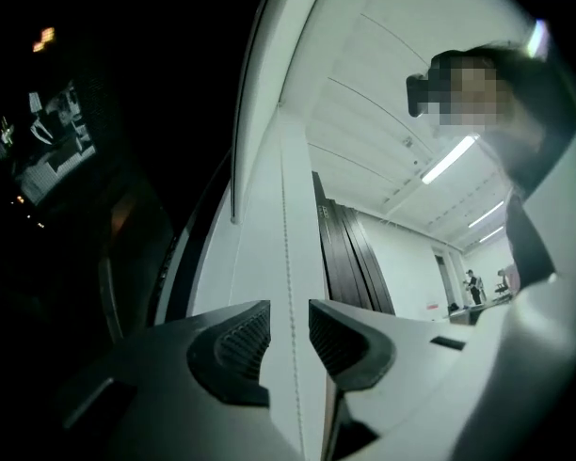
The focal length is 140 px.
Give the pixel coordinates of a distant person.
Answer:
(474,288)

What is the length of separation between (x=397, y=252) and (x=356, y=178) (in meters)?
1.564

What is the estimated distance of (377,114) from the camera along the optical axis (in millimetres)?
1088

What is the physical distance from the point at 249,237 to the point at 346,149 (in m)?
1.738

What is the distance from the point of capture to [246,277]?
0.834 ft

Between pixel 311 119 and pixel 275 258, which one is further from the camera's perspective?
pixel 311 119

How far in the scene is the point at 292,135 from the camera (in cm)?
65.1

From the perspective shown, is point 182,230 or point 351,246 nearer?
point 182,230

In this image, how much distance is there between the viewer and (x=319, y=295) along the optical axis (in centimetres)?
27.8

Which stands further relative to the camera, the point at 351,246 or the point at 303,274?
the point at 351,246

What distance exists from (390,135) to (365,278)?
173.3 centimetres

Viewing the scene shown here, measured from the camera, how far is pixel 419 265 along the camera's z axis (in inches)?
87.55

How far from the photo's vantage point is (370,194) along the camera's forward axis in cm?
207.8

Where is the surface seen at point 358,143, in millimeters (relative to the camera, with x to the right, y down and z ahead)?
(824, -1026, 1413)

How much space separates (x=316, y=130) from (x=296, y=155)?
113.8cm

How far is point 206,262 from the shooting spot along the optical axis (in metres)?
0.243

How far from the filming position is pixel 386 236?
2.281 meters

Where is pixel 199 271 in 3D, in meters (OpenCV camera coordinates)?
(-0.153, 0.071, 0.217)
